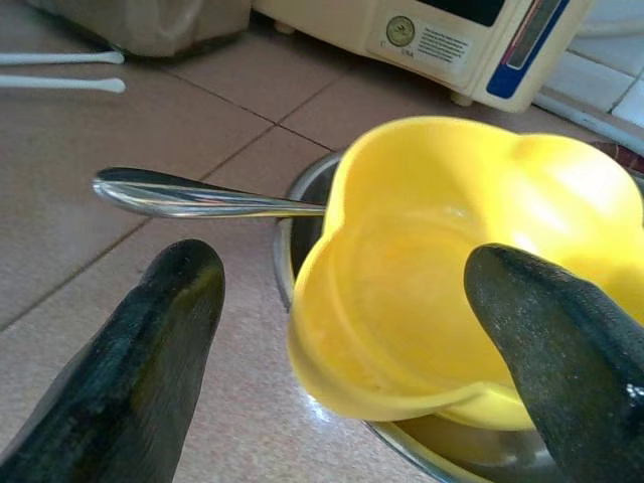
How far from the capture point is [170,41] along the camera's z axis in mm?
243

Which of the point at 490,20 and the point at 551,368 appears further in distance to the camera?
the point at 490,20

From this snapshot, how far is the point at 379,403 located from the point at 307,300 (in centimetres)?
3.0

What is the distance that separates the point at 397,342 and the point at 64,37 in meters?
0.27

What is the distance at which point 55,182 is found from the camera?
0.576 feet

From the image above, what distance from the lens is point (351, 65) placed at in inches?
12.86

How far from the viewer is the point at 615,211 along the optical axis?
150 millimetres

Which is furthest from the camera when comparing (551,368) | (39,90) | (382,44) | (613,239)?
(382,44)

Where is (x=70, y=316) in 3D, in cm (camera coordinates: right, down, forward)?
(-8.7, 2.7, 13.8)

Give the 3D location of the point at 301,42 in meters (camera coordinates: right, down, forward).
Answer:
(-0.019, -0.161, 0.332)

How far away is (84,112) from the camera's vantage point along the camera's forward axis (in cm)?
21.2

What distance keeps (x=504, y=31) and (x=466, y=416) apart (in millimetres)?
245

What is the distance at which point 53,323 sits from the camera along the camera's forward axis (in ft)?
0.44

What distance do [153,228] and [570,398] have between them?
0.16m

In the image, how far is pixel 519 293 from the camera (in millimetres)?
82

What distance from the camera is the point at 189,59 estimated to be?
0.27 meters

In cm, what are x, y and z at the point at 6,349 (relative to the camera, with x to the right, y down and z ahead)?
(-9.9, 3.5, 12.6)

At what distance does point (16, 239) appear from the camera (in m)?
0.15

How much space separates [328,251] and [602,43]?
15.91 inches

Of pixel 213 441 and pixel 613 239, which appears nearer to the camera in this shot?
pixel 213 441

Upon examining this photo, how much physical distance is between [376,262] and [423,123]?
0.188ft

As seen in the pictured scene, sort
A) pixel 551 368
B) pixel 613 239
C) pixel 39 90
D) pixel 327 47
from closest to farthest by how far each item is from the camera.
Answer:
pixel 551 368
pixel 613 239
pixel 39 90
pixel 327 47

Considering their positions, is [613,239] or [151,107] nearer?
[613,239]
